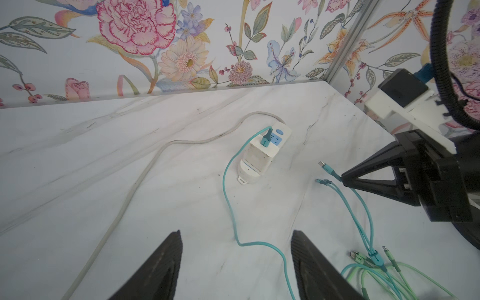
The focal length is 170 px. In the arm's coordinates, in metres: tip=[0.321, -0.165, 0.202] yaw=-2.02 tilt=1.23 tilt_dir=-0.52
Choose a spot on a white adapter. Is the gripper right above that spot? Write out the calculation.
White adapter: pixel (259, 156)
Going straight down, the gripper lands at: (212, 284)
Offset right in the picture ≈ 0.063 m
Offset up in the picture ≈ 0.168 m
Picture right, in the arm's axes = (cos(yaw), sin(yaw)) = (cos(-2.02), sin(-2.02)) = (-0.434, -0.901)
Picture up, in the arm's axes = (-sin(yaw), cos(yaw)) = (0.901, -0.434)
Move = offset right × picture right + offset up × picture up = 0.063 × (-0.434, -0.901) + 0.168 × (0.901, -0.434) = (0.124, -0.130) m
Target = tip + move = (0.321, -0.165) + (0.124, -0.130) = (0.445, -0.295) m
Distance to move = √(0.124² + (-0.130)²) = 0.180 m
Lined up (within 0.02 m)? 0.180 ≥ 0.02, so no
